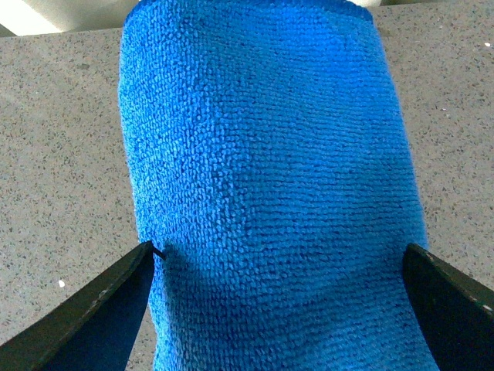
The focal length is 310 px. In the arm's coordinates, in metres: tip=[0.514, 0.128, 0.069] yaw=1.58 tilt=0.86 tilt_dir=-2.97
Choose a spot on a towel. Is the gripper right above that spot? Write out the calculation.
Towel: pixel (270, 193)
Where the gripper would land: (273, 255)
Offset right in the image ≈ 0.000 m
Offset up in the image ≈ 0.016 m
Image right, in the arm's axes = (cos(yaw), sin(yaw)) = (cos(1.58), sin(1.58)) = (-0.009, 1.000)
Image up, in the arm's axes = (-sin(yaw), cos(yaw)) = (-1.000, -0.009)
Move = offset right · image right + offset up · image up = 0.000 · (-0.009, 1.000) + 0.016 · (-1.000, -0.009) = (-0.016, 0.000) m
New position = tip + move = (0.514, 0.128) + (-0.016, 0.000) = (0.498, 0.128) m
Distance to move = √((-0.016)² + 0.000²) = 0.016 m
Lined up (within 0.02 m)? 0.016 < 0.02, so yes
